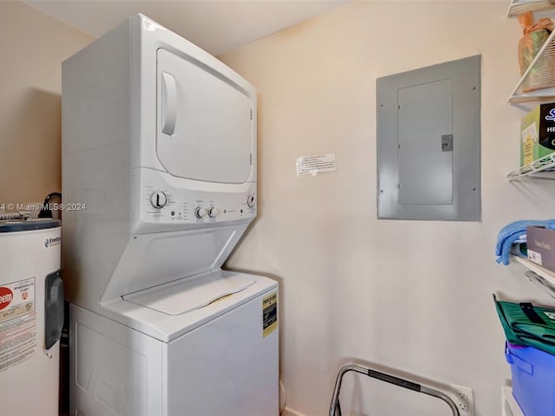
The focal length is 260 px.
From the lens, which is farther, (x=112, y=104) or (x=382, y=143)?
(x=382, y=143)

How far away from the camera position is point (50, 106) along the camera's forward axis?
1566 mm

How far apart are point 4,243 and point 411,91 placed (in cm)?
189

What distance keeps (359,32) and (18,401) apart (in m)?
2.33

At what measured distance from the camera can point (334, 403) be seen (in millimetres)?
1461

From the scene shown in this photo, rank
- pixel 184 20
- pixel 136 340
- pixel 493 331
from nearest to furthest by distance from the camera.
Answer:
pixel 136 340, pixel 493 331, pixel 184 20

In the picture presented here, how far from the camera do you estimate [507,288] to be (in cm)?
121

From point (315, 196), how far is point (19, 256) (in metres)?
1.41

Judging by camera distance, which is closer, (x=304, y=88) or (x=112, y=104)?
(x=112, y=104)

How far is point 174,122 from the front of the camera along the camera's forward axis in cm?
110

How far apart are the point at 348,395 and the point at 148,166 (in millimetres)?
1689

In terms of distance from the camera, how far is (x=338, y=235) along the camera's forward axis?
159 cm

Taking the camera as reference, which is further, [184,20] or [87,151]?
[184,20]

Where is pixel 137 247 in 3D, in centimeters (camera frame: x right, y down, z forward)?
(-59, 17, 110)

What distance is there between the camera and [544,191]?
114cm

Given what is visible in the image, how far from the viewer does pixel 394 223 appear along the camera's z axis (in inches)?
56.8

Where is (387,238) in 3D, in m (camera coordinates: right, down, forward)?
(0.61, 0.17, 1.46)

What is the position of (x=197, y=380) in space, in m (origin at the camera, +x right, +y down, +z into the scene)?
(-0.32, 0.70, 1.06)

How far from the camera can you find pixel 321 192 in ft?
5.38

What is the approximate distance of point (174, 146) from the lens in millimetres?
1113

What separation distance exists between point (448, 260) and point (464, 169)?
0.45 metres

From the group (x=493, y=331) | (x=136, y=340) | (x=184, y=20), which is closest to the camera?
(x=136, y=340)

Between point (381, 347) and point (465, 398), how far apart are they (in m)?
0.41
